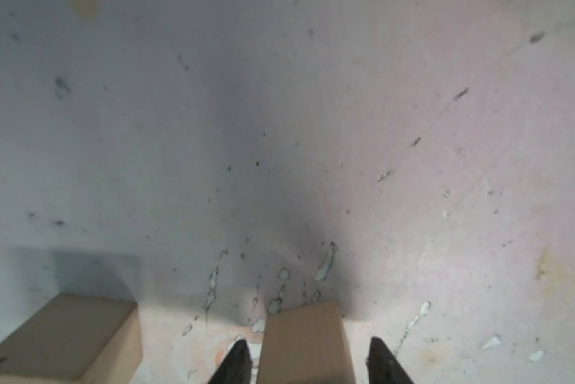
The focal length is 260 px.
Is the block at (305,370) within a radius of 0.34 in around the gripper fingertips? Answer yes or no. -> no
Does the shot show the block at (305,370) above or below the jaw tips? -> below
